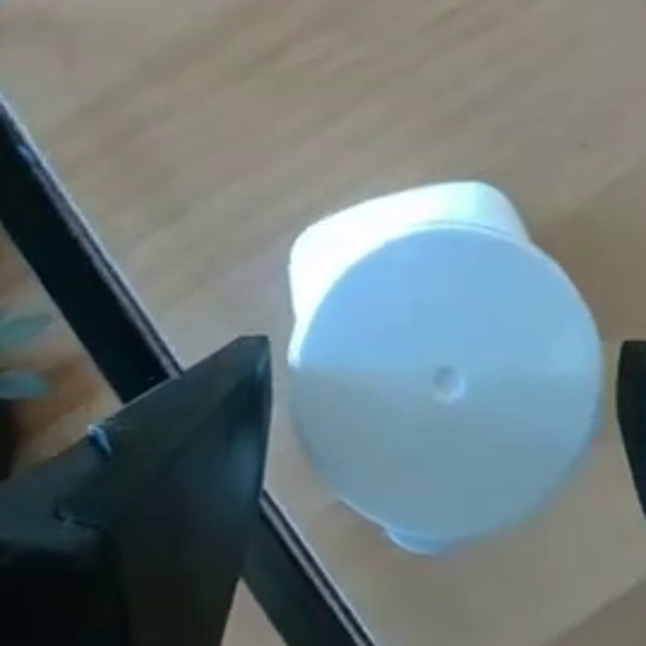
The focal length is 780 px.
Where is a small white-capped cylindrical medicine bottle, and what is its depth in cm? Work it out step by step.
Pixel: (443, 361)
Edge pixels: (290, 419), (589, 307)
Span in the image = √((589 - 290)² + (419 - 307)²) = 319 px
Physical span ≈ 3.9 cm
Depth = focal length × physical span / span in the image = 780 × 3.9 / 319 = 9.5 cm
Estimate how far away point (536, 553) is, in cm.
17.9
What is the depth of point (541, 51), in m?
0.177
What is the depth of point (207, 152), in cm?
17.9
